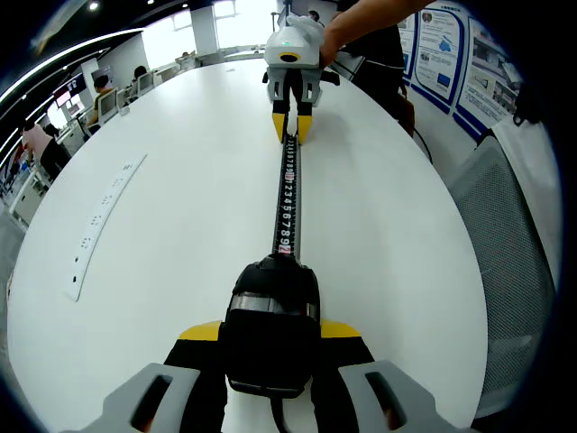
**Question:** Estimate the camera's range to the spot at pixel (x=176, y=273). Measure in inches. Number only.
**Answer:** 6.7

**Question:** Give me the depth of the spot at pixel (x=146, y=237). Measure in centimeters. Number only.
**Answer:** 19.2

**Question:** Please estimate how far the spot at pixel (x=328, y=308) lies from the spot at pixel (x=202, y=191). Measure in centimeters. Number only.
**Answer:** 19.9

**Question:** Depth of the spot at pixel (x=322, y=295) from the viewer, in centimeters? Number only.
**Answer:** 15.9

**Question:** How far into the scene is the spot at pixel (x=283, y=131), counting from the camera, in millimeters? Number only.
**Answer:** 270

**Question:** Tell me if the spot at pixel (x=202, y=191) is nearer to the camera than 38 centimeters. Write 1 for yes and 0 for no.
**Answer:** 1

